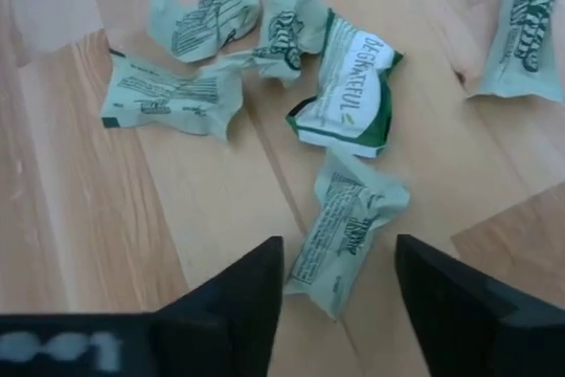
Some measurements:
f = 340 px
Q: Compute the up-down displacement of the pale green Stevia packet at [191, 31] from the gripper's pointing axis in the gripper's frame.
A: Up 7.0 centimeters
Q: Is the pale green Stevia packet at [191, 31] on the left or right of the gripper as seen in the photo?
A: Left
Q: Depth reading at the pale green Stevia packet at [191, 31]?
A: About 13.8 centimeters
